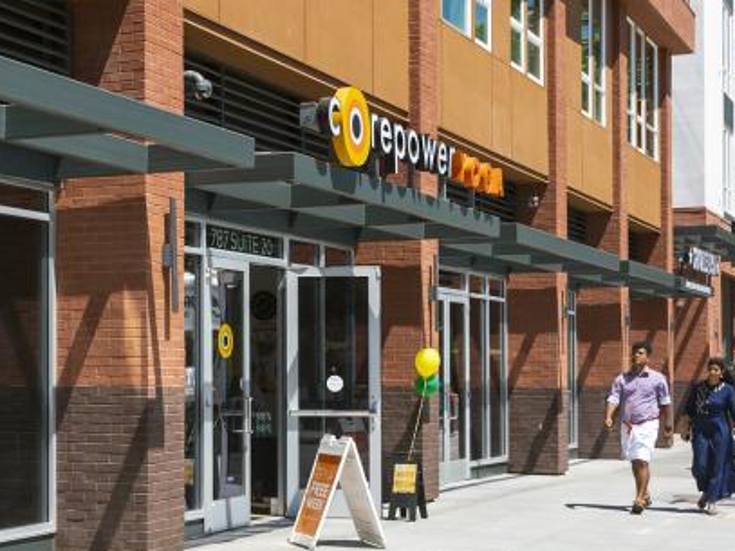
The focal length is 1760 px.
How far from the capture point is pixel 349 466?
51.7ft

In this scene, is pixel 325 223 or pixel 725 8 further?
pixel 725 8

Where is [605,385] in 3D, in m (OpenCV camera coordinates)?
(4.36, 2.02, 33.08)

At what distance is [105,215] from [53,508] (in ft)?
8.01

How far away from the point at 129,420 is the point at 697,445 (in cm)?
929

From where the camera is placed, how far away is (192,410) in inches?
652

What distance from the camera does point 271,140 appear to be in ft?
60.5

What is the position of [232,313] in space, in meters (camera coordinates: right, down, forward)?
(-1.35, 0.38, 17.50)

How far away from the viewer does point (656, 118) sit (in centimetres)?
3896

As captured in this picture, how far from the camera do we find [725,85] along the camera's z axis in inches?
1800

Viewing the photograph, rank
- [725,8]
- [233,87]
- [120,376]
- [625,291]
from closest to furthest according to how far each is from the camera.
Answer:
[120,376] < [233,87] < [625,291] < [725,8]

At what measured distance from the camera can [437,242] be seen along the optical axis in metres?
22.3

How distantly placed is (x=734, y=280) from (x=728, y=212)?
8.36 meters

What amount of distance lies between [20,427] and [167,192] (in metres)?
2.31

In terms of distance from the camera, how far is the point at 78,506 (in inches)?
566

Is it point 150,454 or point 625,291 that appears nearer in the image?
point 150,454

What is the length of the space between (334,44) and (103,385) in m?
6.02

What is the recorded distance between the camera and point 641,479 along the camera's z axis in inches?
826

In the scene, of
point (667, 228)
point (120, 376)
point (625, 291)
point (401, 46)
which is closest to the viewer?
point (120, 376)

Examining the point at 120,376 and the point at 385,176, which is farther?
the point at 385,176

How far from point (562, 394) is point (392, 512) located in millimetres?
9544

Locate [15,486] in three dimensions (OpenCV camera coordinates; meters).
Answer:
(-2.79, 1.68, 13.88)

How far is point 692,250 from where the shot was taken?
3886 cm
